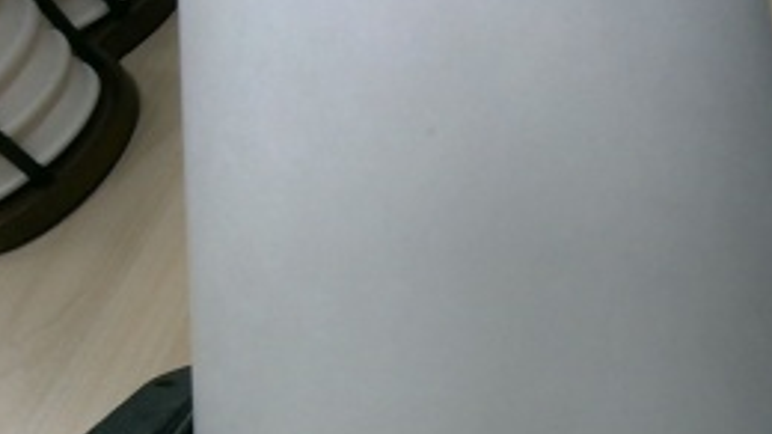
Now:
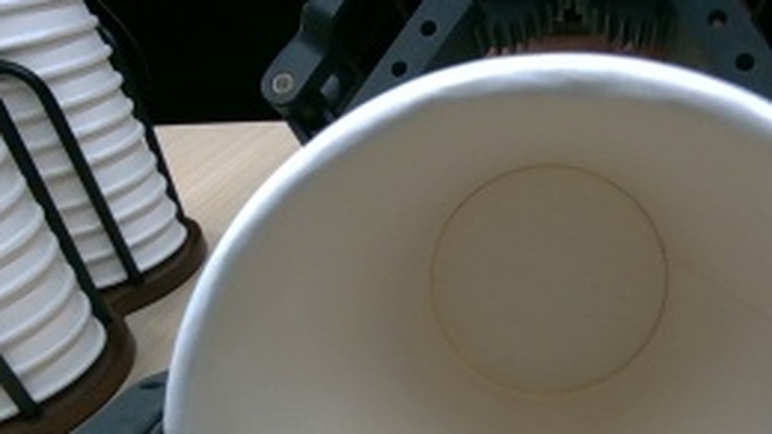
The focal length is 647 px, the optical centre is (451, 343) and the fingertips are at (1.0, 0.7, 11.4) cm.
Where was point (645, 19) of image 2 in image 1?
out of view
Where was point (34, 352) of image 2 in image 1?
[17, 106]
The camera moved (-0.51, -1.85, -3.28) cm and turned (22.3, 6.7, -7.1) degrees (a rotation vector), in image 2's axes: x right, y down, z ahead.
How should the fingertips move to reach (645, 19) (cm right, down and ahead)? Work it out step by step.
In image 1: out of view, so can't triangulate
Depth by eye ≈ 11.3 cm
Right of the camera = (x - centre x) * depth / focal length = (645 - 451) * 11.3 / 647 = 3.4 cm
Down from the camera = (y - centre y) * depth / focal length = (19 - 343) * 11.3 / 647 = -5.7 cm
From the fingertips = (right, down, depth) - fingertips = (3.4, -5.7, 11.3) - (1.0, 0.7, 11.4) = (2.4, -6.4, -0.1) cm
Is that point where the fingertips would close? no
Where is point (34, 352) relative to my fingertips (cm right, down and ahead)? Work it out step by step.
In image 1: (17, 106)
Lens distortion: small
Without the rotation = (17, 106) rotated by (-22.3, -6.7, 7.1) degrees = (-43, 303)
Disparity in x = -43 - 34 = -77 px
Pixels from centre = -43 - 451 = -494 px
Depth = (focal length * move right - pixels from centre * move ahead) / disparity = (647 * (-0.51) - (-494) * (-3.28)) / (-77) = (-329.97 - 1620.32) / (-77) = -1950.29 / (-77) = 25.3 cm
Right of the camera ≈ -16.5 cm
Down from the camera ≈ 0.4 cm
From the fingertips = (right, down, depth) - fingertips = (-16.5, 0.4, 25.3) - (1.0, 0.7, 11.4) = (-17.5, -0.3, 13.9) cm
Is that point where the fingertips would close? no
